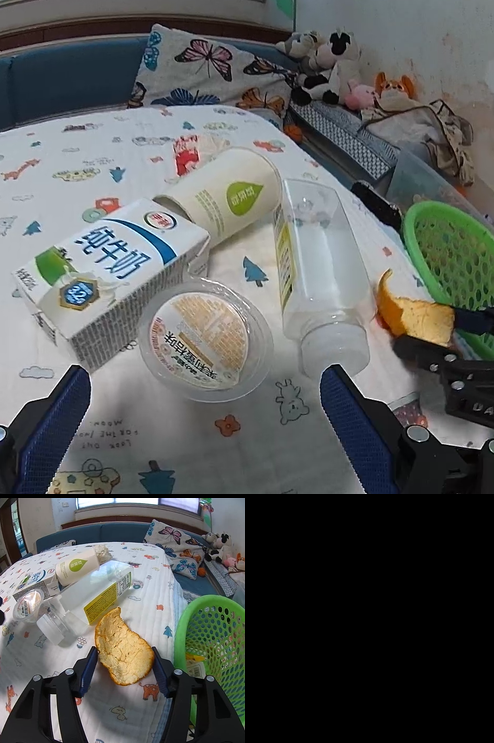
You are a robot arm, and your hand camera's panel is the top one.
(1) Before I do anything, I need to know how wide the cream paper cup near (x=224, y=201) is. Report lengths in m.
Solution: 0.055 m
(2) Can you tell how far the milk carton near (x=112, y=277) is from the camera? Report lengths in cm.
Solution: About 16.4 cm from the camera.
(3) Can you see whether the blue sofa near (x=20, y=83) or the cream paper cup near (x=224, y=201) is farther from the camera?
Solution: The blue sofa is the more distant one.
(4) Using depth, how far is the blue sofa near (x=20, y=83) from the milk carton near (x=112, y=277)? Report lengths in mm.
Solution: Around 1139 mm.
